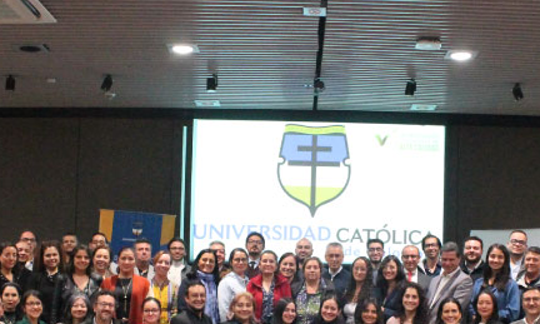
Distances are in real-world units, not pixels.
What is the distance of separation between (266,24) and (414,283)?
2.43 meters

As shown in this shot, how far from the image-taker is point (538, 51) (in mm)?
7152

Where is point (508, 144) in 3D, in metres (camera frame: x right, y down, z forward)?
(2.92, -0.22, 9.91)

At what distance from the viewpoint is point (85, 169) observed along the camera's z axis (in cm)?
1013

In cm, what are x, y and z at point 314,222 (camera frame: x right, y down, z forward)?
(51, 69, 931)

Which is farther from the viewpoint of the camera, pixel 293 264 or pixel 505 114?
pixel 505 114

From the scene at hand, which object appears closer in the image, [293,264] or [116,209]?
[293,264]

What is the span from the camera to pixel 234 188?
949 centimetres

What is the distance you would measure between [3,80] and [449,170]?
513 centimetres

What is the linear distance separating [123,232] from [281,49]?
10.8 feet

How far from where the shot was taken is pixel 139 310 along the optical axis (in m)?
6.90

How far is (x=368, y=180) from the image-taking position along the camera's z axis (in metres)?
9.38

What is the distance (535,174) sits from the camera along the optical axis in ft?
32.4

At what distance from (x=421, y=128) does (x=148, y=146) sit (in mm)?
3340

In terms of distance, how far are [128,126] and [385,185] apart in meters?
3.26

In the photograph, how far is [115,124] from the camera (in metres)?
10.2

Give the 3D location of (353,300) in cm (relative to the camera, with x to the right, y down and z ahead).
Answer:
(71, 119, 688)

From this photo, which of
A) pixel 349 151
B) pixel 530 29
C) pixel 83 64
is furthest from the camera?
pixel 349 151

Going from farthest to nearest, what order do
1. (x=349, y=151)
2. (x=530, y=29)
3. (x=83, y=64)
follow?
(x=349, y=151) > (x=83, y=64) > (x=530, y=29)

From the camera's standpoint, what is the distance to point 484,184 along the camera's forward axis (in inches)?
388

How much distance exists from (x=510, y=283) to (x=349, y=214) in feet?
9.16

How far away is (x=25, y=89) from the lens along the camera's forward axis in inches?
361

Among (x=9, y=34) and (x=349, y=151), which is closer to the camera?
(x=9, y=34)
